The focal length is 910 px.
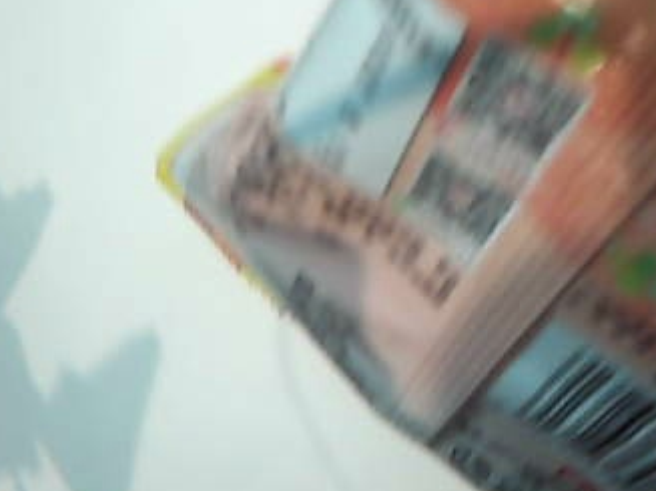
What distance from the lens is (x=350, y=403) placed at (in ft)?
0.780

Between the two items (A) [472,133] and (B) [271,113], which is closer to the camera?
(A) [472,133]

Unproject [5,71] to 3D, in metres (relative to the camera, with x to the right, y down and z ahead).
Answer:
(-0.118, -0.064, 0.327)

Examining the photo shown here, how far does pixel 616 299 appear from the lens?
0.104m

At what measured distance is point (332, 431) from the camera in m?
0.245

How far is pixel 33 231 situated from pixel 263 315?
12.7 cm

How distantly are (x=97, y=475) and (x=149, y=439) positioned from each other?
0.044m

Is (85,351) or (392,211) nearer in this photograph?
(392,211)

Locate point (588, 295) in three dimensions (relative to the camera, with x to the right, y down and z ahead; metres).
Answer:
(0.030, 0.006, 0.106)

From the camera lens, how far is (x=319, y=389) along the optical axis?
0.245 m

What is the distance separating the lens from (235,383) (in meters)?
0.271

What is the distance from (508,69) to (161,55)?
0.185m

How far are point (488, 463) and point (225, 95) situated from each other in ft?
0.445

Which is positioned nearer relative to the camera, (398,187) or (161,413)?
(398,187)

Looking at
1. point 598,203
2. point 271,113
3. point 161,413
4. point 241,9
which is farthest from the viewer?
point 161,413

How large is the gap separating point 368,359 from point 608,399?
0.036 meters

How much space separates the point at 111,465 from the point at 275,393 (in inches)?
4.14

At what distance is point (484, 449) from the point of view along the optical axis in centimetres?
13.9

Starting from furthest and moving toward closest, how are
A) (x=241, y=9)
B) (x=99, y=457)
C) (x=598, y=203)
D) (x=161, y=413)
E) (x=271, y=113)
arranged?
(x=99, y=457), (x=161, y=413), (x=241, y=9), (x=271, y=113), (x=598, y=203)

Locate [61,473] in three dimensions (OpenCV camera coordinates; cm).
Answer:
(-10.4, 8.9, 36.4)

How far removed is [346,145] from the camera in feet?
0.367

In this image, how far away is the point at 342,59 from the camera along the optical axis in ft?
0.345

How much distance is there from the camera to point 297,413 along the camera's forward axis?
25.3cm
